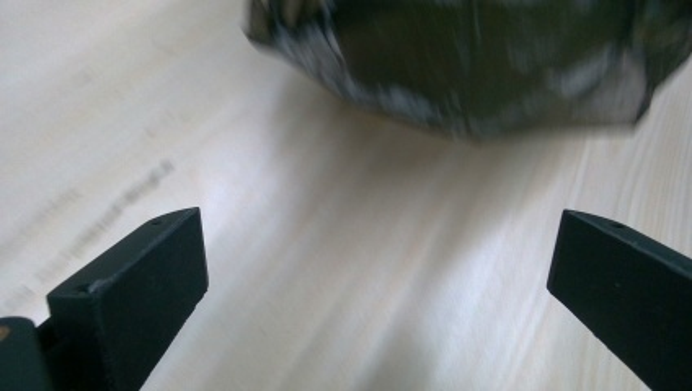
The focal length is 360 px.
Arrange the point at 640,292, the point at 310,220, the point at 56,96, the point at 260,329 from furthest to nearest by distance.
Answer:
the point at 56,96
the point at 310,220
the point at 260,329
the point at 640,292

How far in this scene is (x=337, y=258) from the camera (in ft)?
0.515

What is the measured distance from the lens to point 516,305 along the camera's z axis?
0.153 metres

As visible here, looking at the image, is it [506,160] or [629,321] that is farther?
[506,160]

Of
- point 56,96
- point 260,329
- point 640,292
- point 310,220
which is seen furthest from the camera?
point 56,96

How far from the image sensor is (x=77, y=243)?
152mm

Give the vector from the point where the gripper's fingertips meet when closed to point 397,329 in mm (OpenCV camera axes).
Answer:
(11, 47, 31)

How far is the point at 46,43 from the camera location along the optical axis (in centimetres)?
21.0

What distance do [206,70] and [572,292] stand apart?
0.206 meters

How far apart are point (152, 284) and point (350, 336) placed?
95 millimetres

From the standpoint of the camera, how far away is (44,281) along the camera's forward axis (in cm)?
14.3

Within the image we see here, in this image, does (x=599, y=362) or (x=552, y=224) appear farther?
(x=552, y=224)

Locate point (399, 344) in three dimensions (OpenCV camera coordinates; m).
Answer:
(0.021, 0.060, 0.142)

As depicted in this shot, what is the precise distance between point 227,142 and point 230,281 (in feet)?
0.239

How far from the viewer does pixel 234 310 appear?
143 millimetres

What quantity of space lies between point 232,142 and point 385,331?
11.8 cm

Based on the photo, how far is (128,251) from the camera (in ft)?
0.206

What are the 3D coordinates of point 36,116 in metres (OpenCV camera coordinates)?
(-0.161, -0.041, 0.183)

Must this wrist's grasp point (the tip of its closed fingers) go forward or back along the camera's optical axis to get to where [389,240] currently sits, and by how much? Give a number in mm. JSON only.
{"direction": "forward", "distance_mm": 50}

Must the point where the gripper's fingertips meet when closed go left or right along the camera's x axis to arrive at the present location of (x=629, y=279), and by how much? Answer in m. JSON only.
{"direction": "right", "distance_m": 0.044}

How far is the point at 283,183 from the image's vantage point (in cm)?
17.3

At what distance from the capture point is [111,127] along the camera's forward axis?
18.1cm

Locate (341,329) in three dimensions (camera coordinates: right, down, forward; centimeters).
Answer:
(-0.2, 5.4, 14.3)

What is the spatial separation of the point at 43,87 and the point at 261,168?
134mm

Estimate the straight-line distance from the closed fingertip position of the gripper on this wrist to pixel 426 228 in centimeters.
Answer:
6.1

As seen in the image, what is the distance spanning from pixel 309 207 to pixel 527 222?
0.107m

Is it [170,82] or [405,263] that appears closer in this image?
[405,263]
